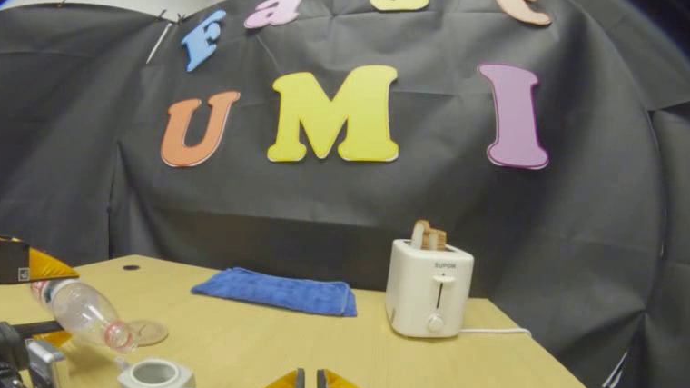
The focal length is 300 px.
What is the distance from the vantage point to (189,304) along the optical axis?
0.48 metres

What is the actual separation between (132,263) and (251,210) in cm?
48.6

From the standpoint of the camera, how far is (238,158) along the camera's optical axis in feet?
2.66

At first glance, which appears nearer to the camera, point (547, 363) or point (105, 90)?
point (547, 363)

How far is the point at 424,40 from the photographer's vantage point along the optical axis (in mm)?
685

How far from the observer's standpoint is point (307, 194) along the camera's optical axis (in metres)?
0.74

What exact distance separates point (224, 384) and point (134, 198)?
3.088 feet

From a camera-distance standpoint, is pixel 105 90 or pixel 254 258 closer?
pixel 254 258

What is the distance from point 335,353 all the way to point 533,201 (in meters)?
0.55

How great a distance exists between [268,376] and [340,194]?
0.51m

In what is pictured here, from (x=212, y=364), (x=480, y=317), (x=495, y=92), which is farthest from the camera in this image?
(x=495, y=92)

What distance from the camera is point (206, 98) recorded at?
2.925ft

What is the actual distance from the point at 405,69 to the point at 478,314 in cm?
69.1

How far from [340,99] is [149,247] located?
2.796 feet

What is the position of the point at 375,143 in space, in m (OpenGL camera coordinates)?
(0.075, 0.143, -0.699)

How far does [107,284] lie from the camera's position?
49.3cm

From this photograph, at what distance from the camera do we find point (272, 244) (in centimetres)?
74.4

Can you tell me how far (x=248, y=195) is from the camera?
2.552ft

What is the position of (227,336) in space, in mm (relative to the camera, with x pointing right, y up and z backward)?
(-182, -246, -368)

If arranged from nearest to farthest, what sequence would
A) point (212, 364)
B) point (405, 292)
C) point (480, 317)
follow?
point (212, 364) → point (405, 292) → point (480, 317)

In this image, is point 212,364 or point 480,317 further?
point 480,317

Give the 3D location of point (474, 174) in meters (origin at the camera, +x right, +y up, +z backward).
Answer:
(0.290, 0.061, -0.605)

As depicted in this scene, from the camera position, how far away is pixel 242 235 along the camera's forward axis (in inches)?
30.04
